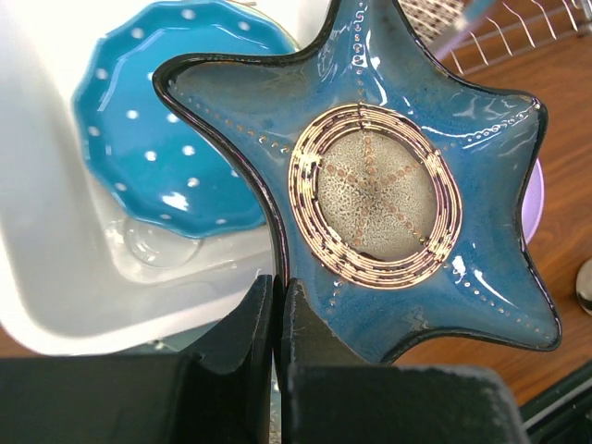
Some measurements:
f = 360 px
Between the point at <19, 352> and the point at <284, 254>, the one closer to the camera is the point at <284, 254>.
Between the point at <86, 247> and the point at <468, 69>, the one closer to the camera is the point at <86, 247>.
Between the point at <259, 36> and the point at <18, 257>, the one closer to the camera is the point at <18, 257>.
